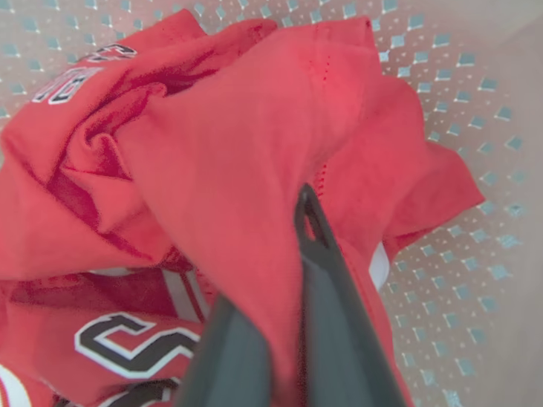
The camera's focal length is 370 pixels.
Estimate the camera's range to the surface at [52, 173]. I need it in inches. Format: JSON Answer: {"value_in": 5.6}
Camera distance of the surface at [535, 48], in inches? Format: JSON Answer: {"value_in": 4.1}
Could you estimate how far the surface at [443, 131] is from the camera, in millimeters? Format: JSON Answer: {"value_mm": 152}
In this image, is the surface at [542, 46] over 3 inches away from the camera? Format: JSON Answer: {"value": true}
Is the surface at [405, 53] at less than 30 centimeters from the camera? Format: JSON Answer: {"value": true}
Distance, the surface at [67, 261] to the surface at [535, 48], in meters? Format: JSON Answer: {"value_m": 0.180}
